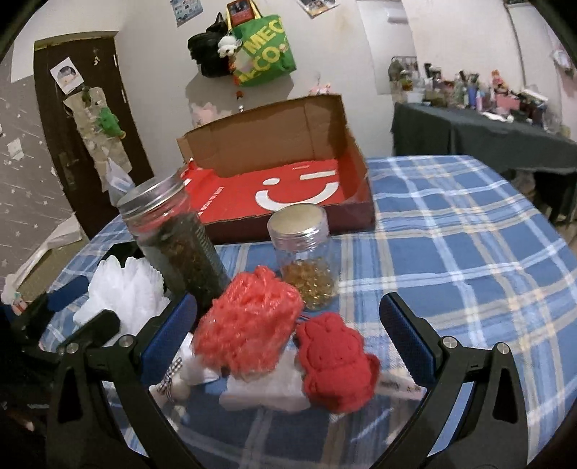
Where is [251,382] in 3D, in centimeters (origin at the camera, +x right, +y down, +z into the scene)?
(-2.3, 10.4, 12.4)

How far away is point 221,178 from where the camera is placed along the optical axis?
1.669 ft

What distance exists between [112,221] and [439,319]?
2.506 ft

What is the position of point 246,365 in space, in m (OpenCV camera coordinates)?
(-0.025, 0.085, 0.119)

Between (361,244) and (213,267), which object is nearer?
(213,267)

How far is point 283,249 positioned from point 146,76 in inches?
71.67

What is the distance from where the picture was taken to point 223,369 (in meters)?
0.141

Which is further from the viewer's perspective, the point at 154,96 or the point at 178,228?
the point at 154,96

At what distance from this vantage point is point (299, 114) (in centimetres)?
40.3

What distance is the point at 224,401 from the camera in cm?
11.5

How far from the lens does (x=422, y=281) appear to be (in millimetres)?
163

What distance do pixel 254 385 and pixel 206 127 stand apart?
1.608ft

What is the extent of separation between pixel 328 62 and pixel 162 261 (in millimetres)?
1331

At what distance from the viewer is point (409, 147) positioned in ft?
3.139

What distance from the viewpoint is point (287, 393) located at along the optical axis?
11.3 centimetres

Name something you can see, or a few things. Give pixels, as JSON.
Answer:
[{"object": "red mesh scrubber", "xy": [249, 324]}]

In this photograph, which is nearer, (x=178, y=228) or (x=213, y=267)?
(x=178, y=228)

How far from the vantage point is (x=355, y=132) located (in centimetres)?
121.7
